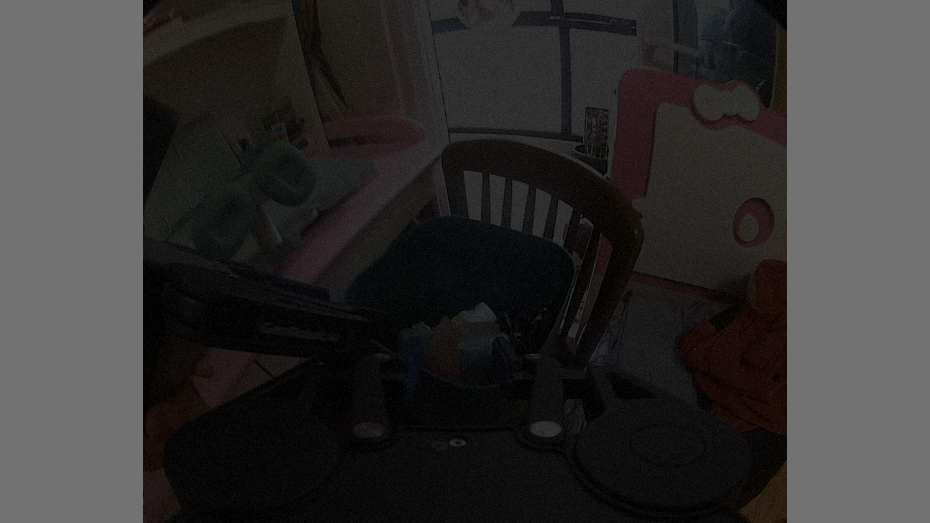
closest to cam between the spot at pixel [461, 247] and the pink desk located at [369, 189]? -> The spot at pixel [461, 247] is nearer.
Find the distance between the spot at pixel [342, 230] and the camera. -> Close to 41.9 centimetres.
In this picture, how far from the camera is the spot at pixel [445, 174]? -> Maybe 61.6 centimetres.
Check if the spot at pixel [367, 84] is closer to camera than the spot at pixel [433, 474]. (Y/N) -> N
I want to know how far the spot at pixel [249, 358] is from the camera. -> Close to 27.6 centimetres.
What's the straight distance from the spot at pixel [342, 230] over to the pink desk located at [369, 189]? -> My estimate is 11.7 centimetres.
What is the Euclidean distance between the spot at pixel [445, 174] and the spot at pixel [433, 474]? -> About 62.2 centimetres apart.
